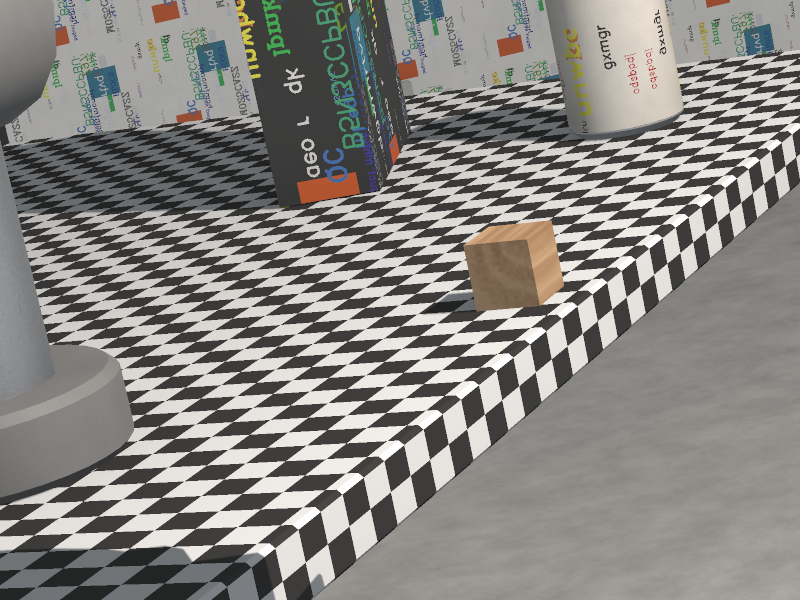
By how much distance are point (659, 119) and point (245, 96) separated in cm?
303.3

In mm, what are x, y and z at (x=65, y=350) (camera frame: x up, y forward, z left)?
(-22, 1231, 143)

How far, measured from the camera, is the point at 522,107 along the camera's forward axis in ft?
5.803

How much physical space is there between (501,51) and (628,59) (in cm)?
309.9

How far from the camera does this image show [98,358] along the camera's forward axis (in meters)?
1.205

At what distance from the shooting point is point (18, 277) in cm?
117.2

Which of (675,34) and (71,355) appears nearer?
(71,355)

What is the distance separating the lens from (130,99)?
4.576m

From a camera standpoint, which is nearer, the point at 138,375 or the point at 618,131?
the point at 138,375

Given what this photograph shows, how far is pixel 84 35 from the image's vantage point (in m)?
4.542

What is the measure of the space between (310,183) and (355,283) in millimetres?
219

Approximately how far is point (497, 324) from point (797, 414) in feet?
6.556

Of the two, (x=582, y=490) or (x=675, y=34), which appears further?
(x=675, y=34)

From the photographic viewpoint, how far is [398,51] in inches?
183.22

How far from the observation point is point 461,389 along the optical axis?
1177mm

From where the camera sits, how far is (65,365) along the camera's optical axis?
3.953 ft

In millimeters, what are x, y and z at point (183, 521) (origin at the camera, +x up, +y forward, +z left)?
(-83, 1078, 81)
